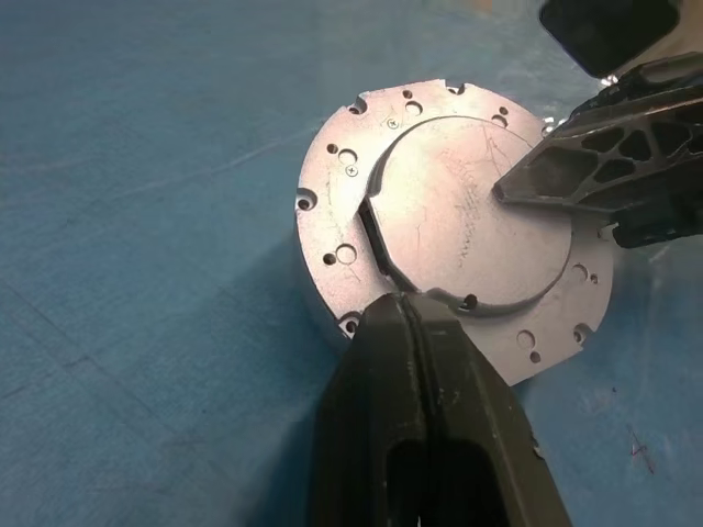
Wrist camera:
**Question:** Quick check: how far is pixel [79, 483] from the lid seen at [461, 220]? Use a full sentence.
**Answer:** Measured in 3D, the distance from pixel [79, 483] to the lid seen at [461, 220] is 11.3cm.

**Question:** Quick check: how far is pixel [103, 130] from pixel [287, 20]? Use a full sentence.
**Answer:** Measured in 3D, the distance from pixel [103, 130] to pixel [287, 20] is 20.0cm.

**Question:** Quick check: how far is pixel [76, 184] from pixel [682, 302]? Use a full sentence.
**Answer:** Measured in 3D, the distance from pixel [76, 184] to pixel [682, 302] is 24.8cm.

